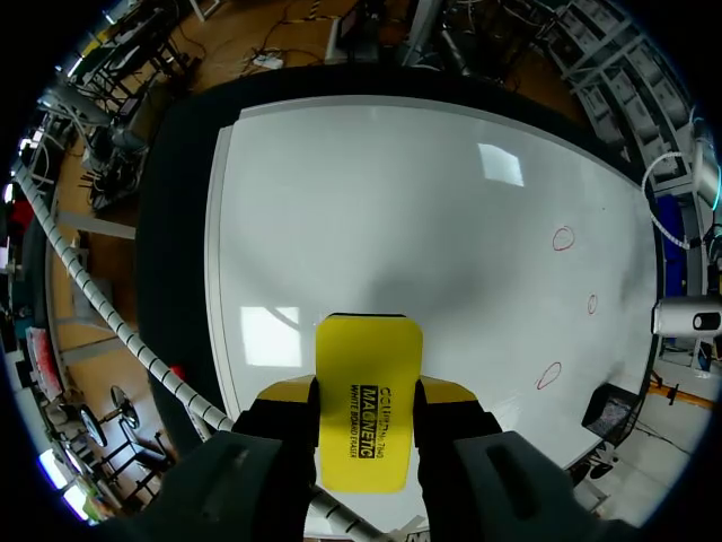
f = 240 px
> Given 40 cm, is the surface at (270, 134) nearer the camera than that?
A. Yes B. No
A
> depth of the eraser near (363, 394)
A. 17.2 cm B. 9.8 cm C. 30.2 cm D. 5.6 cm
B
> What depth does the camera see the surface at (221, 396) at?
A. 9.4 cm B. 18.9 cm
B
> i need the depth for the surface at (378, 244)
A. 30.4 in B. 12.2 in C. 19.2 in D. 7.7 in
D
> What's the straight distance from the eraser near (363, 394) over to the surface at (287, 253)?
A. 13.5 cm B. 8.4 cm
A
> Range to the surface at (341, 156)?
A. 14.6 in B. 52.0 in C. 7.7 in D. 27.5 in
C
